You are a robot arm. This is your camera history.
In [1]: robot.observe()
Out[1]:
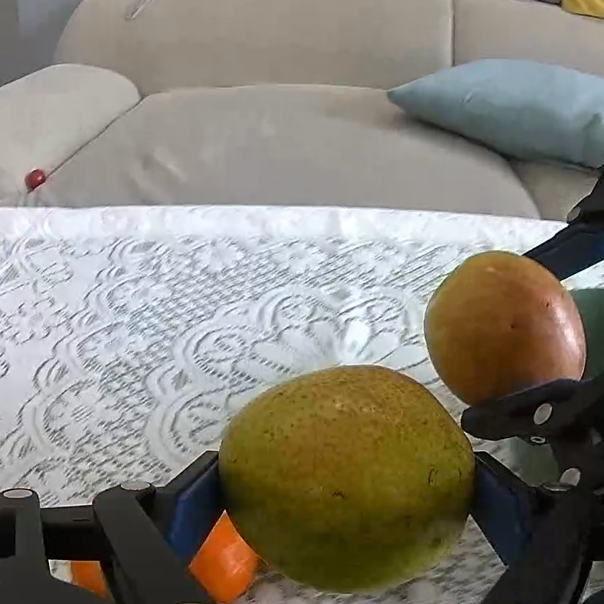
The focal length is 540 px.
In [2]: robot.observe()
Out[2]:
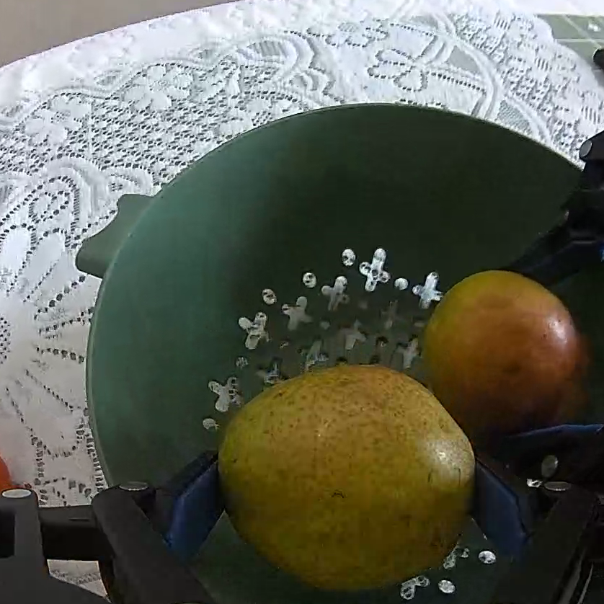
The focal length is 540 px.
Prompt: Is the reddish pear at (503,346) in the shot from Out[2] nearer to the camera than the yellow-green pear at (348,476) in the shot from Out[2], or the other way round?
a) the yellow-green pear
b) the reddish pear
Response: a)

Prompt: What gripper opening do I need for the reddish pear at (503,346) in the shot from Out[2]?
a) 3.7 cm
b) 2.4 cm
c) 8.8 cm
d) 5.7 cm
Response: d)

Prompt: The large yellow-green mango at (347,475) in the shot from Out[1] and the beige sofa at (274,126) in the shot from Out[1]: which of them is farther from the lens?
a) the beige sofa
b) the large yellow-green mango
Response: a)

